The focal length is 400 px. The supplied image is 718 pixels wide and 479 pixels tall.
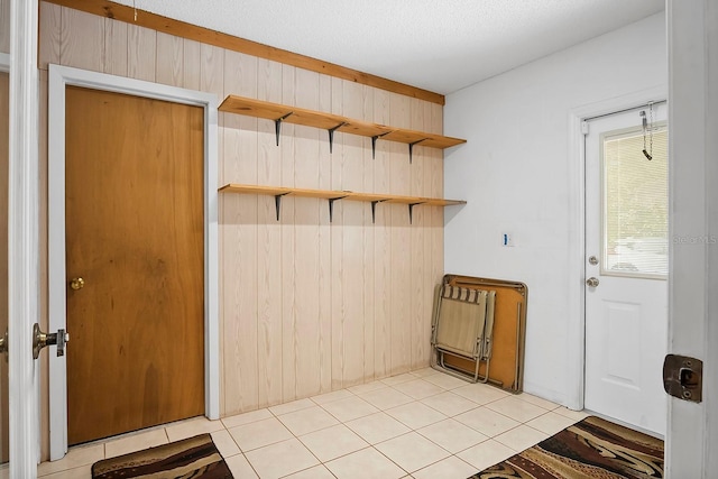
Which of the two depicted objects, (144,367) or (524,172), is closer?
(144,367)

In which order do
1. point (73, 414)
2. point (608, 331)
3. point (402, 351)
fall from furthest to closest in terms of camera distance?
point (402, 351) > point (608, 331) > point (73, 414)

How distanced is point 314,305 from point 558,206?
198 cm

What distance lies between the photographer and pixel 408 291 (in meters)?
3.69

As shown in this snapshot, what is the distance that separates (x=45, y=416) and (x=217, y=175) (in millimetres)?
1656

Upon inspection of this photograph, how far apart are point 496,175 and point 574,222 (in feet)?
2.57

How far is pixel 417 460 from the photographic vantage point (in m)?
2.23

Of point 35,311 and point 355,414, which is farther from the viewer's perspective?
point 355,414

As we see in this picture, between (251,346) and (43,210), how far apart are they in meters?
1.48

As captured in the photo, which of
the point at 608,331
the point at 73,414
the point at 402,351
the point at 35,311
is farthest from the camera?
the point at 402,351

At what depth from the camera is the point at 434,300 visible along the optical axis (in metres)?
3.86

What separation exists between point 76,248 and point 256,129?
1.34 meters

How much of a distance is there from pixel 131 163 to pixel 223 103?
2.23 feet

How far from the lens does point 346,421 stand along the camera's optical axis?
8.86 feet

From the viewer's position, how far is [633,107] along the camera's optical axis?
2.62 metres

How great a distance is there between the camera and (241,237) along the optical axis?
2818mm

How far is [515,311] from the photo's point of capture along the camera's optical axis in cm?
327

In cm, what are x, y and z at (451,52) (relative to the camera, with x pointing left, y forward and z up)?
(-69, 301, 139)

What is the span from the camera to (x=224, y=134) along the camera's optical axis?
9.03 feet

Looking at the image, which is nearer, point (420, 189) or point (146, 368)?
point (146, 368)

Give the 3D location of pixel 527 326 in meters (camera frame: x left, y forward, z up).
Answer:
(-1.34, 3.21, -0.70)

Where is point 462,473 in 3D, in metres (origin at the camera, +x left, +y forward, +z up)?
(-0.54, 2.09, -1.21)

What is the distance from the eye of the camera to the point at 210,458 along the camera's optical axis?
2.23 meters
